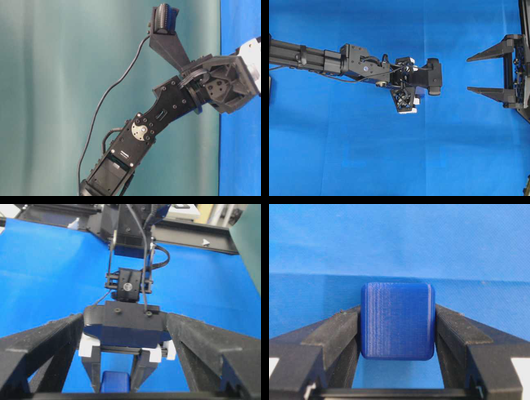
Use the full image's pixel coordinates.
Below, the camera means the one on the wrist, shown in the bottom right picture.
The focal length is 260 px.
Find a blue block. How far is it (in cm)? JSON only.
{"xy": [398, 320], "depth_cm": 12.9}
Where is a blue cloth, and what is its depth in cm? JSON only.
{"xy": [399, 241], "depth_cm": 16.7}
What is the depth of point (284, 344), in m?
0.093
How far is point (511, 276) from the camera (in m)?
0.169
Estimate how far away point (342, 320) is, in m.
0.125
